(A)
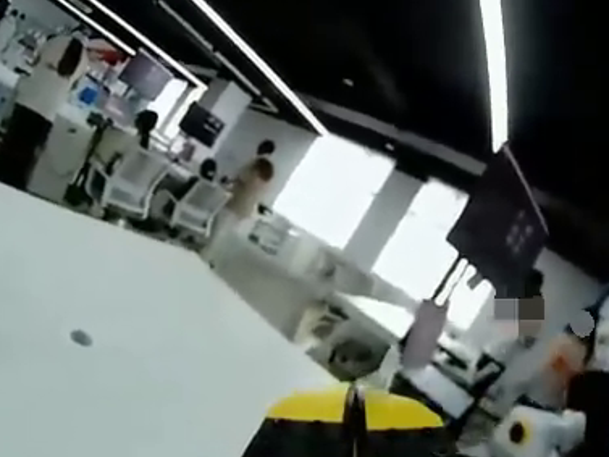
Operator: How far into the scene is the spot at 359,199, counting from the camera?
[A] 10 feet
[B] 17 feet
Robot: B
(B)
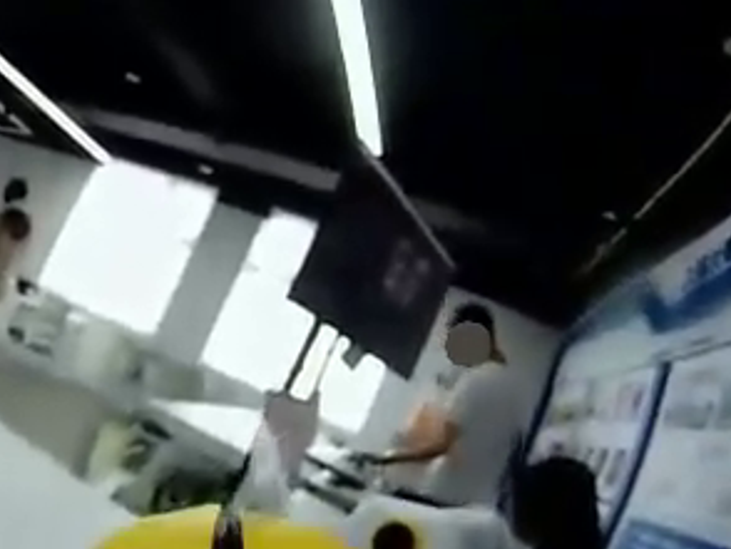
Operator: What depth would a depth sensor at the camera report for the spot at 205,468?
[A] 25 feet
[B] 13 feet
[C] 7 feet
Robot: C
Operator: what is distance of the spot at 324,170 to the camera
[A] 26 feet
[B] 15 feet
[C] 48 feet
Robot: B
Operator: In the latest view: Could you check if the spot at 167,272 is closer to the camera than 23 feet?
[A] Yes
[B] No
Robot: A
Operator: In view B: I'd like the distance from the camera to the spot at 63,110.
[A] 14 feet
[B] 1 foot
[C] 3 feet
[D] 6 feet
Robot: A
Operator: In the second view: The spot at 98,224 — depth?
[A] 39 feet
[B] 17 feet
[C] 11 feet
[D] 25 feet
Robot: B
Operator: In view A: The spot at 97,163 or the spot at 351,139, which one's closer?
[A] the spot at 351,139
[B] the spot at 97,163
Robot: B
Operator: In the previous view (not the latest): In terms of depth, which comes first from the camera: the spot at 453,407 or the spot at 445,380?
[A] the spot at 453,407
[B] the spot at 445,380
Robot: A
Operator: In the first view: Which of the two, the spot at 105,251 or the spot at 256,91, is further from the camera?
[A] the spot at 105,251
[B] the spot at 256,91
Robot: B
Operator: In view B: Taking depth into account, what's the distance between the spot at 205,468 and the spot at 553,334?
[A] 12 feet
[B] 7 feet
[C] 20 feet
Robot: A
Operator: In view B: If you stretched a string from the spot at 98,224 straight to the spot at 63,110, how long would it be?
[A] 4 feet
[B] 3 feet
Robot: A
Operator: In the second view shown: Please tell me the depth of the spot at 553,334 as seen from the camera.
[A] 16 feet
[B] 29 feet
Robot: A
